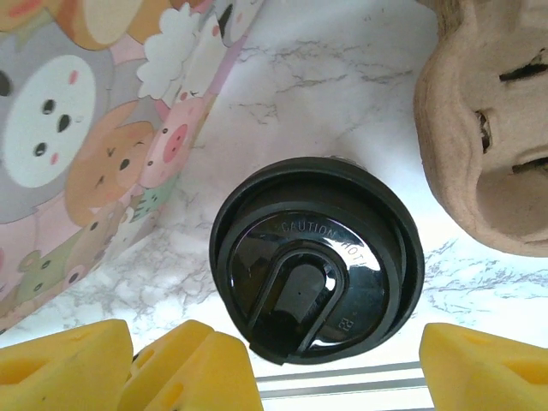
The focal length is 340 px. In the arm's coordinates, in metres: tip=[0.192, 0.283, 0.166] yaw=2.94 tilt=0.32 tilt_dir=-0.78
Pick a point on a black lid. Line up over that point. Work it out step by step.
Black lid: at (317, 259)
Spot straight below the gripper: (301, 278)
Offset right in the image ~ 0.004 m
Offset up in the image ~ 0.008 m
Image right, in the arm's axes = (cos(yaw), sin(yaw)) = (cos(2.94), sin(2.94)) = (-0.980, 0.200)
Image up, in the arm's axes = (-sin(yaw), cos(yaw)) = (-0.200, -0.980)
Move = offset right * image right + offset up * image up = 0.004 * (-0.980, 0.200) + 0.008 * (-0.200, -0.980) = (-0.006, -0.007) m
Goal = tip + move = (0.192, 0.283) + (-0.006, -0.007) = (0.186, 0.276) m
Length of the move = sqrt((-0.006)**2 + (-0.007)**2) = 0.009 m
Lined up before moving (within 0.02 m)? 0.009 < 0.02, so yes
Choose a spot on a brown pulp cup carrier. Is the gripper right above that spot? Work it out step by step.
Brown pulp cup carrier: at (482, 90)
Spot straight below the gripper: (301, 278)
Offset right in the image ~ 0.071 m
Offset up in the image ~ 0.071 m
Image right, in the arm's axes = (cos(yaw), sin(yaw)) = (cos(2.94), sin(2.94)) = (-0.980, 0.200)
Image up, in the arm's axes = (-sin(yaw), cos(yaw)) = (-0.200, -0.980)
Move = offset right * image right + offset up * image up = 0.071 * (-0.980, 0.200) + 0.071 * (-0.200, -0.980) = (-0.084, -0.055) m
Goal = tip + move = (0.192, 0.283) + (-0.084, -0.055) = (0.108, 0.228) m
Length of the move = sqrt((-0.084)**2 + (-0.055)**2) = 0.100 m
Lined up (within 0.02 m)? 0.100 >= 0.02, so no
